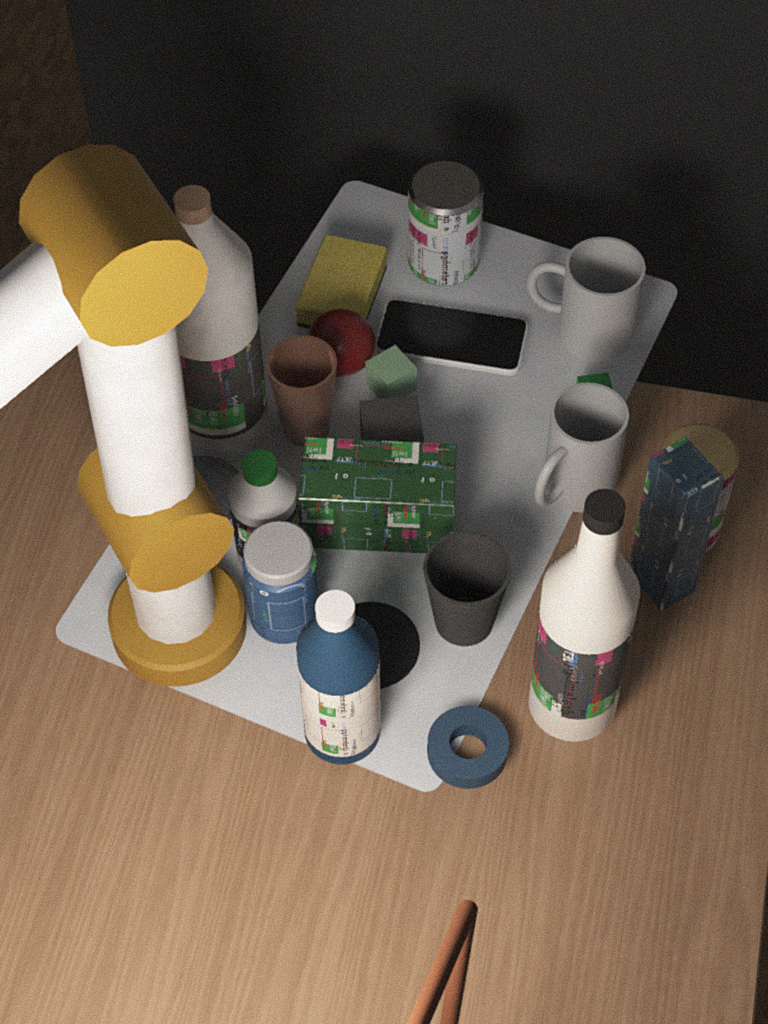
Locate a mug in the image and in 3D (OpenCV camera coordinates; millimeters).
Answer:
(578, 458), at (173, -48, 1575)

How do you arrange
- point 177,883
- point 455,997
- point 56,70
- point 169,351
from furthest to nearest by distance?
1. point 56,70
2. point 177,883
3. point 169,351
4. point 455,997

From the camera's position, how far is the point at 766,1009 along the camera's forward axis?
2.026 meters

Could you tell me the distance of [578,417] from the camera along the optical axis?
1632 millimetres

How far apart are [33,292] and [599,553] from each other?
454 millimetres

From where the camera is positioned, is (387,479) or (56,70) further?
(56,70)

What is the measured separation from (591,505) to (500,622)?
313 mm

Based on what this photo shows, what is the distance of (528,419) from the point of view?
67.11 inches

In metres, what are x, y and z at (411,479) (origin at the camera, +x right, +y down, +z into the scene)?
(0.024, -0.029, 1.568)

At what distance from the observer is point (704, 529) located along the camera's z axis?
4.929 feet

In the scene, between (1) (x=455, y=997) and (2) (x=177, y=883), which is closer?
(1) (x=455, y=997)

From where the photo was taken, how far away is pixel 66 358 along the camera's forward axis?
69.09 inches

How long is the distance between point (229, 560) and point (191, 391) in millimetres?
158

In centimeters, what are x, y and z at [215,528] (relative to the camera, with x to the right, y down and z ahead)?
(-13.3, 1.3, 139.2)

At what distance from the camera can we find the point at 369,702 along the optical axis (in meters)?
1.431

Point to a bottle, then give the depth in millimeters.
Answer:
(221,340), 1531 millimeters

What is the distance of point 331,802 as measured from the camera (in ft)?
4.862

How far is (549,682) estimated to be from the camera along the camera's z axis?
1.449 meters

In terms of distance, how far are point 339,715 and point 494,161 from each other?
2.647 ft
